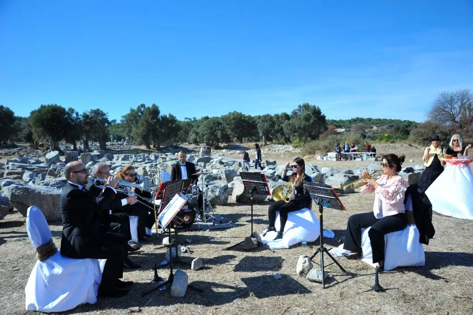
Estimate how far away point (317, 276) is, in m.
4.58
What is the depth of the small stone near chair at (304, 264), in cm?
477.0
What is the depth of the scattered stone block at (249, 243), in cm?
609.0
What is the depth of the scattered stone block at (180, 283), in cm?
423.4
